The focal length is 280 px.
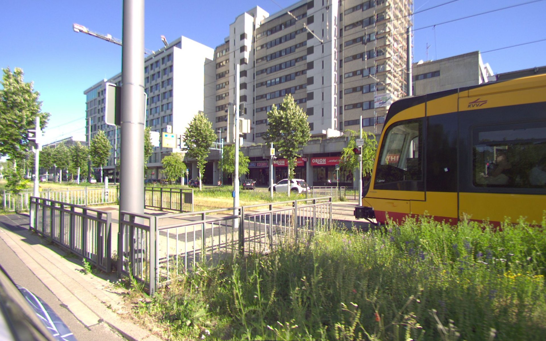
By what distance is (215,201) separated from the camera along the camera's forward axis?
1772 centimetres

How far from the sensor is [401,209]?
6.37 meters

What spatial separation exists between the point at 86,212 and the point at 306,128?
13.3m

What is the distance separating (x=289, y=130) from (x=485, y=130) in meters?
13.6

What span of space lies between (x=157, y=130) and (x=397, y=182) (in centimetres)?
7132

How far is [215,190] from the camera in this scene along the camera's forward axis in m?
24.1

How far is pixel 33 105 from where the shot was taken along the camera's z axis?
643 inches

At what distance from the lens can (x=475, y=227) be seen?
4.82m

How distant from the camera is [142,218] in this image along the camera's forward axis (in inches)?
398

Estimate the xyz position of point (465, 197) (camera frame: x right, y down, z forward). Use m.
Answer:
(3.84, 0.53, 5.56)

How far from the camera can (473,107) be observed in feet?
18.2

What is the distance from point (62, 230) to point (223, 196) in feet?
40.8

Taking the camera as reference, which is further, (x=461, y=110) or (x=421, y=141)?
(x=421, y=141)

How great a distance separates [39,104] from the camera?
56.1ft

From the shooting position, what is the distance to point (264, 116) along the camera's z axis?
205 feet

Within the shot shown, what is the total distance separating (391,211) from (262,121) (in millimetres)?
57666

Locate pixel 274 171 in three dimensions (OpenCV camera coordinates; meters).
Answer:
(0.96, 0.27, 46.35)

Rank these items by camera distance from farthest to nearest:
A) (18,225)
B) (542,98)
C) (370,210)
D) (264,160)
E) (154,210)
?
(264,160) → (154,210) → (18,225) → (370,210) → (542,98)

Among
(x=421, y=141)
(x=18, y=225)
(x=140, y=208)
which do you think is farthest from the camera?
(x=140, y=208)

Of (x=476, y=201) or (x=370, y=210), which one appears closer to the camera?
(x=476, y=201)

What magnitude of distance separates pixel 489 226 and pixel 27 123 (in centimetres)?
2101

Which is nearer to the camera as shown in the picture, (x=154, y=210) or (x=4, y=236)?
(x=4, y=236)

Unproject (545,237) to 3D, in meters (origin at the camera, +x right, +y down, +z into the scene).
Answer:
(4.05, 0.97, 4.15)
